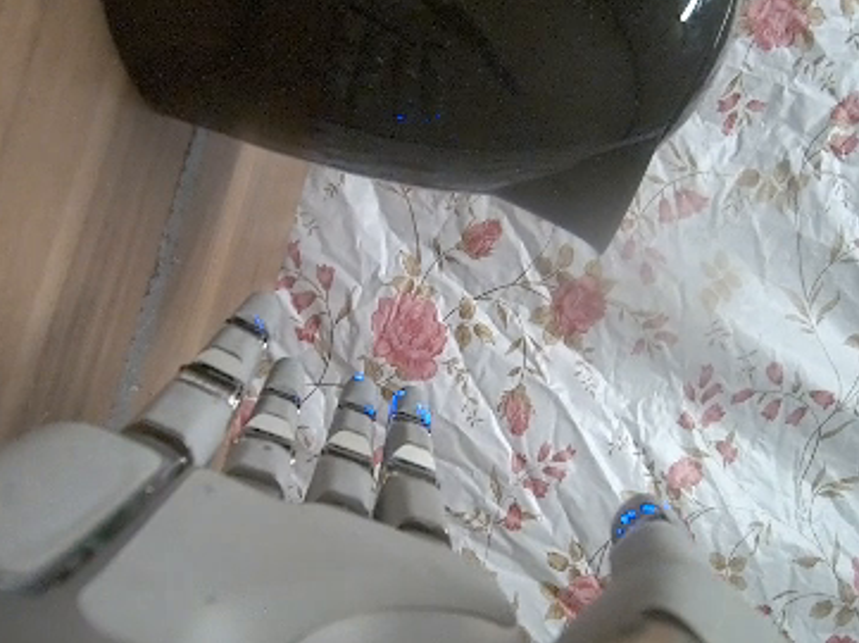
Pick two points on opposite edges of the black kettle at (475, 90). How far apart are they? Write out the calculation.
Actual span ≈ 20.3 cm
Edge pixels: (141, 90), (698, 90)
Apparent span = 698 - 141 = 557 px
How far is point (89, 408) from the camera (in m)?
0.232
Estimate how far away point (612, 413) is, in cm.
54.3
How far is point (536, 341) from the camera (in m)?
0.544
